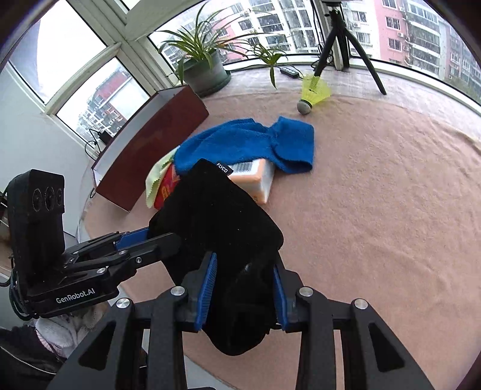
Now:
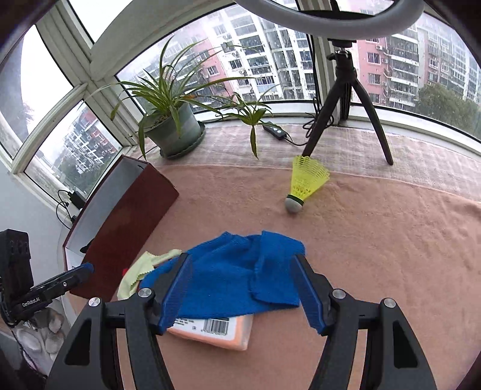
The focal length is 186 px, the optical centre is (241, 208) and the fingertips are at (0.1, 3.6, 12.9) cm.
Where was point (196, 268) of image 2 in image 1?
[221, 130]
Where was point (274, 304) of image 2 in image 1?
[291, 164]
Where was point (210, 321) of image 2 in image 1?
[236, 165]
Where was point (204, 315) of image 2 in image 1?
[231, 160]
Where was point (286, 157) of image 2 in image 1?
[299, 86]
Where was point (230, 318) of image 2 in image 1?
[253, 160]
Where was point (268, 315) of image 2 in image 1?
[286, 177]
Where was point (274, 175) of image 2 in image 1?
[289, 95]
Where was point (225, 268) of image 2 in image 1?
[248, 131]
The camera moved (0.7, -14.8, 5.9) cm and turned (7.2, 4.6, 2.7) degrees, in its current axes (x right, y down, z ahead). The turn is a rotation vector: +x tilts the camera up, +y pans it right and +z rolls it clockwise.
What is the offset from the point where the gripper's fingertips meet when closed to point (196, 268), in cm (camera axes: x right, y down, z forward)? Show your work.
In image 1: (221, 130)
Lens distortion: too large to triangulate
Depth by eye ≈ 19.9 cm
Right of the camera ≈ -5.1 cm
Down from the camera ≈ 6.9 cm
From the fingertips = (right, down, depth) − fingertips = (-5.1, 6.9, 19.9) − (0.1, 3.6, 12.9) = (-5.2, 3.3, 7.0) cm
Would closing now pinch that exact spot? no
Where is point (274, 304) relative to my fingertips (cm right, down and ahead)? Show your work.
In image 1: (291, 164)
Lens distortion: too large to triangulate
Depth by eye ≈ 19.7 cm
Right of the camera ≈ 4.0 cm
Down from the camera ≈ 11.5 cm
From the fingertips = (right, down, depth) − fingertips = (4.0, 11.5, 19.7) − (0.1, 3.6, 12.9) = (3.9, 7.9, 6.8) cm
Would closing now pinch that exact spot? no
